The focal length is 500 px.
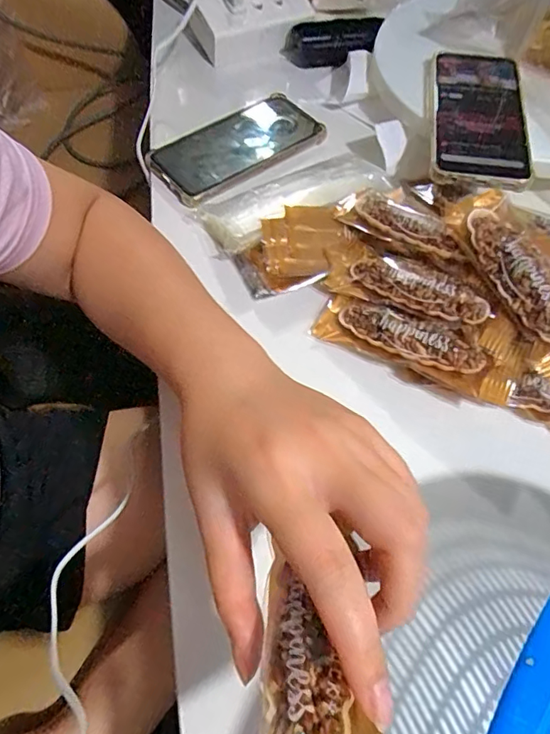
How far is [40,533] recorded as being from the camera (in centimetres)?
52.1

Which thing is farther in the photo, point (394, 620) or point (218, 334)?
point (218, 334)

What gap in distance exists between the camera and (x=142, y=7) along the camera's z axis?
0.89 meters

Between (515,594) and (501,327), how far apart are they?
16.1cm

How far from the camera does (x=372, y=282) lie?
364 mm

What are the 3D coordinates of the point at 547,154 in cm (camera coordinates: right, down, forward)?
(23.3, -18.2, 42.5)

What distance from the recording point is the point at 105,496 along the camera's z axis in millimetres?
462

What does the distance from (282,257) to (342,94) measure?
255 mm

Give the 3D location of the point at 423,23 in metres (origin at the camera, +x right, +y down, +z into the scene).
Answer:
(0.160, -0.370, 0.535)

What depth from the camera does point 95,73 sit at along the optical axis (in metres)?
0.95

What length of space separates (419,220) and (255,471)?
262mm

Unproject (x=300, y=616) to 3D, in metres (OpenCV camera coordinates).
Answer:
(0.009, 0.089, 0.178)

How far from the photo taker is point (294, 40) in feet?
1.83

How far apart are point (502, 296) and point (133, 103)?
35.27 inches

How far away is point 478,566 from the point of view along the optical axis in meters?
0.29

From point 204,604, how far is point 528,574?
0.19 metres

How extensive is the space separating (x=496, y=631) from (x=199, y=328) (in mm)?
235

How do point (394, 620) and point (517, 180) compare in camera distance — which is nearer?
point (394, 620)

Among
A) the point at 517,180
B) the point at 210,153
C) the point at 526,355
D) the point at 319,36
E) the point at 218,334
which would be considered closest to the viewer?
the point at 218,334

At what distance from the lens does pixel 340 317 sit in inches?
14.54

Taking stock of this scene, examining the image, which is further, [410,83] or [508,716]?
[410,83]

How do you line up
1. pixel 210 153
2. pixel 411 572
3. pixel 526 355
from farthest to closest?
pixel 210 153 > pixel 526 355 > pixel 411 572

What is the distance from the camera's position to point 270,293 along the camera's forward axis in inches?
14.90
